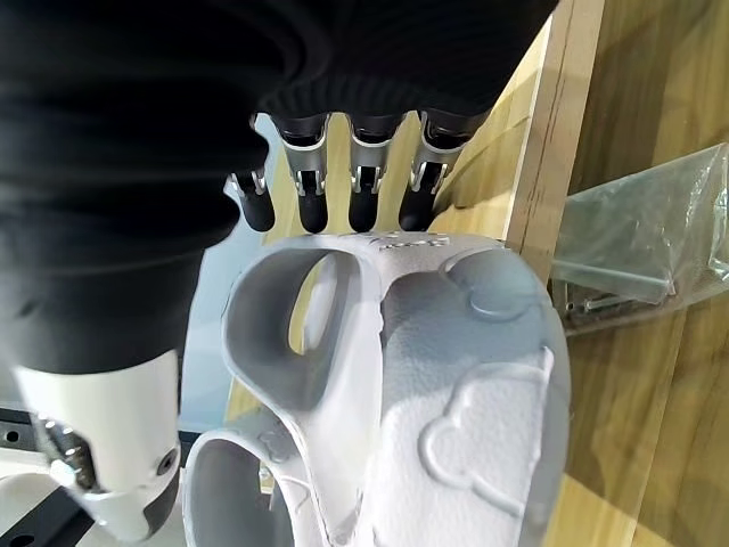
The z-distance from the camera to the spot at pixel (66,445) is 2.6 in.
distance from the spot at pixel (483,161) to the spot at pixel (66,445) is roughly 6.1 in
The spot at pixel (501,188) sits 5.2 in from the camera.
